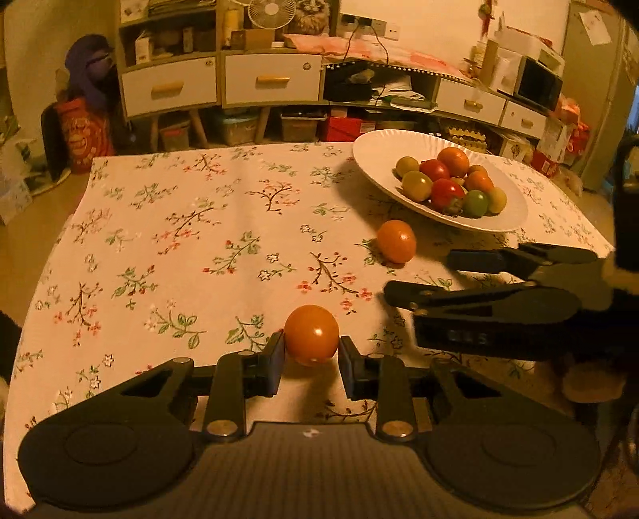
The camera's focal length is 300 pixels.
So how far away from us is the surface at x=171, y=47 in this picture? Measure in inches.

32.1 inches.

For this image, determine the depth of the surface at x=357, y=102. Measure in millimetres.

I'd estimate 1061 millimetres.

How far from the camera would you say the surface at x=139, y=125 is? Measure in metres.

Looks like 0.955 metres.

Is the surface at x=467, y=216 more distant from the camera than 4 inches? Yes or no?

Yes

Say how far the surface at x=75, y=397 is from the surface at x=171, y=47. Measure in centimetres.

Around 124.3 centimetres.

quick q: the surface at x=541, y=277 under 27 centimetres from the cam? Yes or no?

Yes

